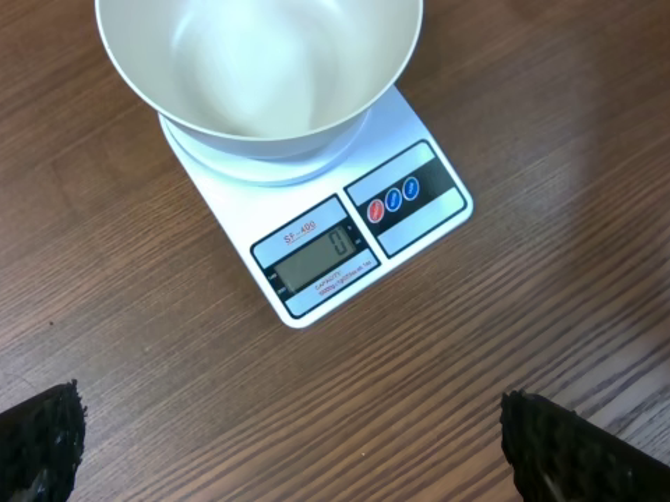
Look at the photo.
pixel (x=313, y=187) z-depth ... 29 centimeters
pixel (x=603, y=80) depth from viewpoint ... 36 centimeters
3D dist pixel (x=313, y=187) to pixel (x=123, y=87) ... 16 centimeters
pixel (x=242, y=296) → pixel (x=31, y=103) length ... 21 centimeters
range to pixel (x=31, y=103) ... 31 centimeters
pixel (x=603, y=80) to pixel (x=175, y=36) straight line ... 32 centimeters
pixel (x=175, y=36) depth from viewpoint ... 27 centimeters
